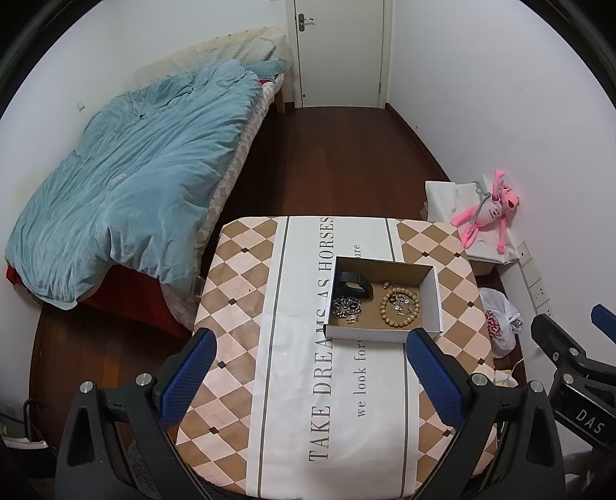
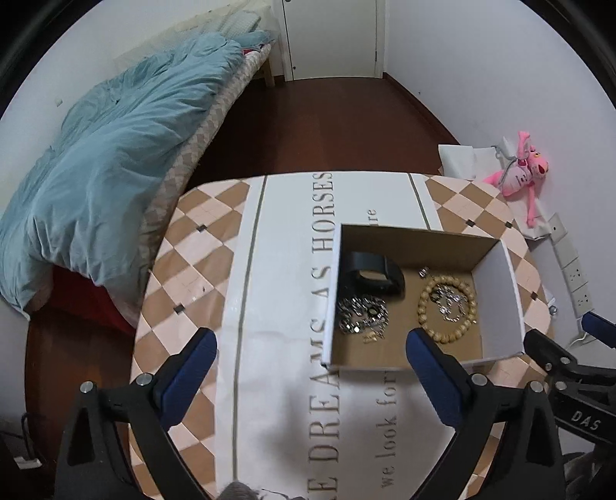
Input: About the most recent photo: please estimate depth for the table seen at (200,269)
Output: approx. 274 mm
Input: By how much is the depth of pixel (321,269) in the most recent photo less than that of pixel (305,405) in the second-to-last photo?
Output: 55 mm
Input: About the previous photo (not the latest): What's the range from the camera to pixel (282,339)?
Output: approx. 381 mm
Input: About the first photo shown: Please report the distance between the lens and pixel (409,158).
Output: approx. 1451 mm
